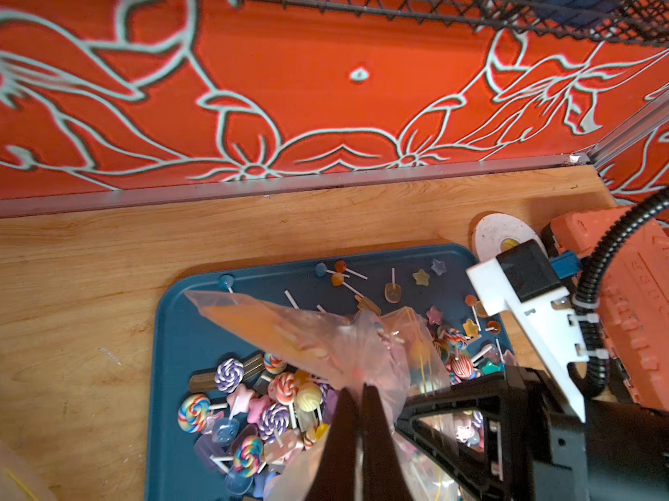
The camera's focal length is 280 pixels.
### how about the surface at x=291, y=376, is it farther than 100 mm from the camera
yes

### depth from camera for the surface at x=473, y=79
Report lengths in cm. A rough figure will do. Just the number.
33

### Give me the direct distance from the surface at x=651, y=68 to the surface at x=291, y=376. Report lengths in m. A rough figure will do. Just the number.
0.64

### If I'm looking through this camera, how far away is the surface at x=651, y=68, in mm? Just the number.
378

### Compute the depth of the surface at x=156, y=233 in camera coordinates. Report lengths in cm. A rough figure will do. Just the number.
33

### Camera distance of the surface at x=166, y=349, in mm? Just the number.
283

